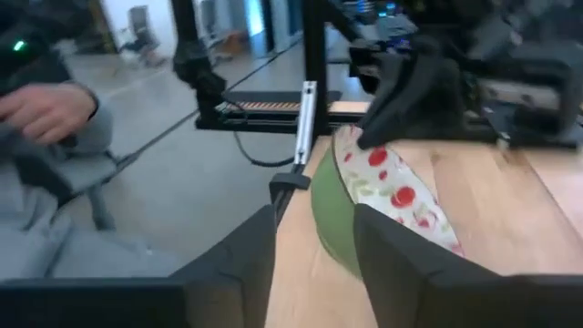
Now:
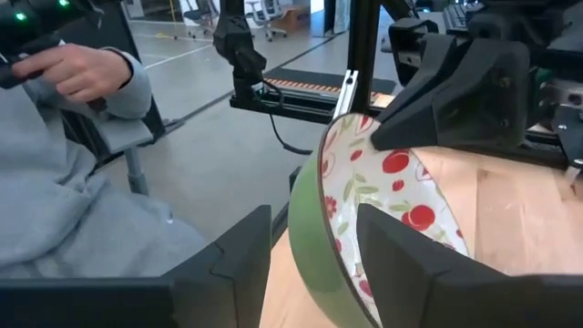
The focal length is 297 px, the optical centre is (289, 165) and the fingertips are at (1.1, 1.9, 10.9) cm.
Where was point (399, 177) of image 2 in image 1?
[382, 168]
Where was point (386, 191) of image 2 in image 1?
[375, 181]
